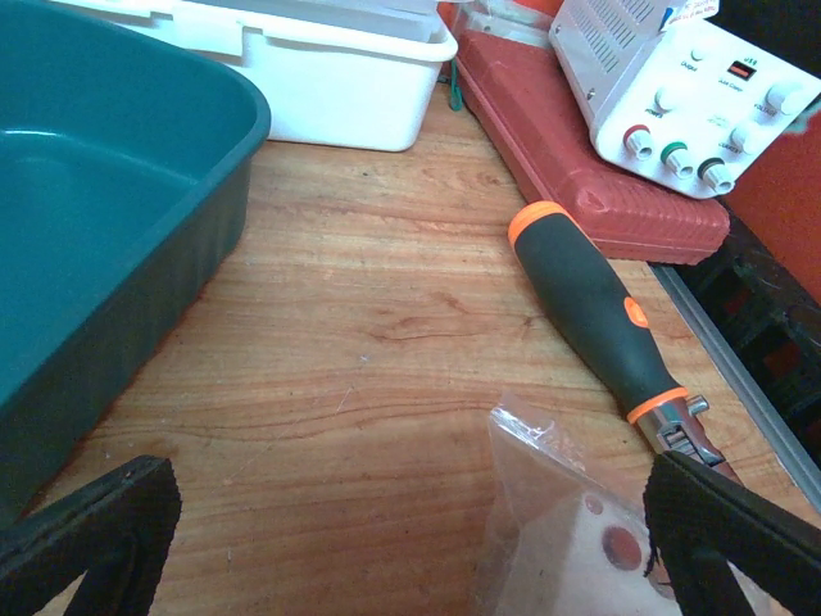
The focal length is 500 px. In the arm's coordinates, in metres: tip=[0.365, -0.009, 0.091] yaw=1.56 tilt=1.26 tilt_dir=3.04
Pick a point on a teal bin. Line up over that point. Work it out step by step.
Teal bin: at (130, 134)
Spot straight below the gripper: (349, 592)
Gap right in the picture ≈ -0.129 m
Gap up in the picture ≈ 0.186 m
Picture right, in the arm's axes = (cos(yaw), sin(yaw)) = (cos(1.56), sin(1.56)) = (0.011, 1.000)
Picture up, in the arm's axes = (-sin(yaw), cos(yaw)) = (-1.000, 0.011)
Move = gap right · picture right + gap up · picture up = -0.129 · (0.011, 1.000) + 0.186 · (-1.000, 0.011) = (-0.187, -0.127) m
Target = tip + move = (0.365, -0.009) + (-0.187, -0.127) = (0.178, -0.136) m
Length of the move = √((-0.187)² + (-0.127)²) = 0.226 m
Already lined up (within 0.02 m)? 0.226 ≥ 0.02, so no
